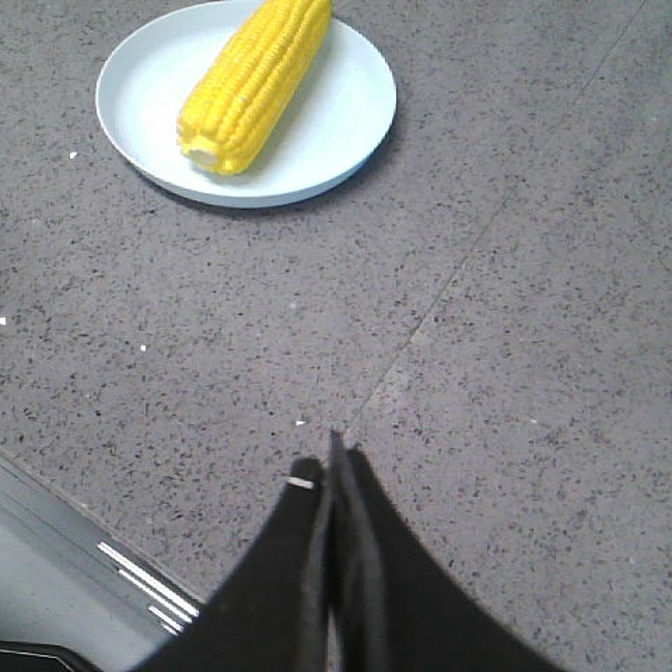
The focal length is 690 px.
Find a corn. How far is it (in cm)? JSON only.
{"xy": [230, 115], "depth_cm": 37.9}
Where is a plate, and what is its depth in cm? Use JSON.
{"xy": [339, 118], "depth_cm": 44.5}
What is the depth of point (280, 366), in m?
0.347
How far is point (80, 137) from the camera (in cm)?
42.9
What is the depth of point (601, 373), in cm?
35.3
